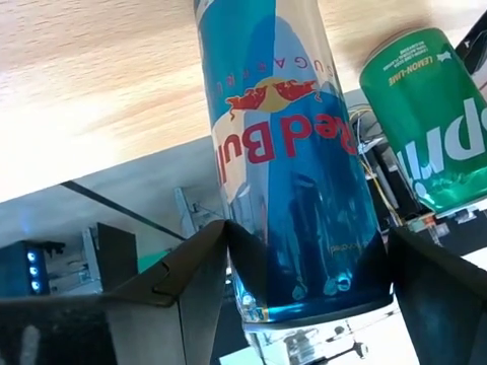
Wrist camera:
Question: Camera distance of the green can at (438, 113), in centimeters? Roughly is fine. Digits only.
Answer: 20

Question: Guess the length of the green can at (438, 113). Answer in centimeters. Roughly is fine. Digits only.
Answer: 12

